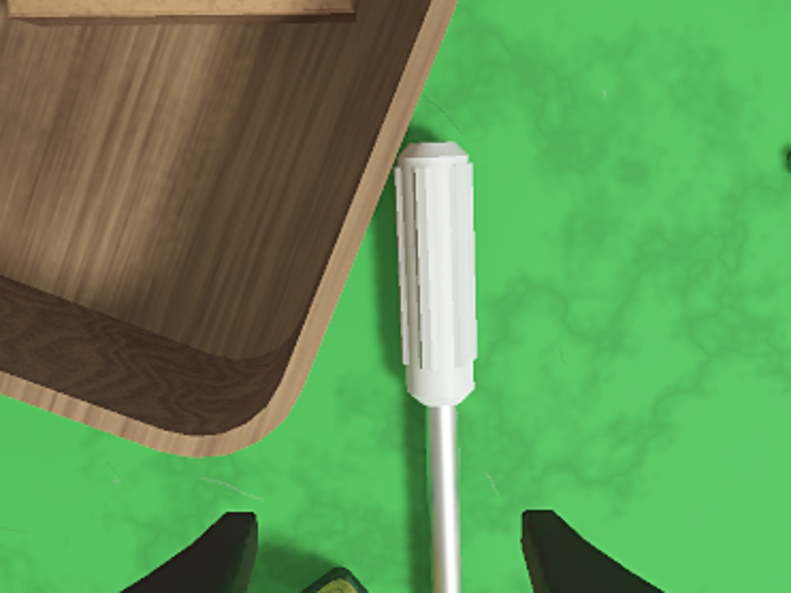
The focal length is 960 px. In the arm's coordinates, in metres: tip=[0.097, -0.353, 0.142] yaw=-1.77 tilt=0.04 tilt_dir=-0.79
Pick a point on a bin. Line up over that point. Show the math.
Bin: at (69, 148)
Going straight down, the gripper lands at: (376, 319)
Offset right in the picture ≈ -0.069 m
Offset up in the picture ≈ 0.040 m
Picture right, in the arm's axes = (cos(yaw), sin(yaw)) = (cos(-1.77), sin(-1.77)) = (-0.198, -0.980)
Picture up, in the arm's axes = (-sin(yaw), cos(yaw)) = (0.980, -0.198)
Move = offset right * picture right + offset up * picture up = -0.069 * (-0.198, -0.980) + 0.040 * (0.980, -0.198) = (0.053, 0.060) m
New position = tip + move = (0.097, -0.353) + (0.053, 0.060) = (0.150, -0.293) m
Length of the move = sqrt(0.053^2 + 0.060^2) = 0.080 m
Lined up already (within 0.02 m)? 0.080 >= 0.02, so no
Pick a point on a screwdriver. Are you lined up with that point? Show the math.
Screwdriver: at (438, 329)
Going straight down, the gripper lands at: (376, 319)
Offset right in the picture ≈ 0.014 m
Offset up in the picture ≈ 0.001 m
Picture right, in the arm's axes = (cos(yaw), sin(yaw)) = (cos(-1.77), sin(-1.77)) = (-0.198, -0.980)
Picture up, in the arm's axes = (-sin(yaw), cos(yaw)) = (0.980, -0.198)
Move = offset right * picture right + offset up * picture up = 0.014 * (-0.198, -0.980) + 0.001 * (0.980, -0.198) = (-0.002, -0.014) m
New position = tip + move = (0.097, -0.353) + (-0.002, -0.014) = (0.095, -0.367) m
Length of the move = sqrt((-0.002)^2 + (-0.014)^2) = 0.014 m
Lined up (within 0.02 m)? 0.014 < 0.02, so yes
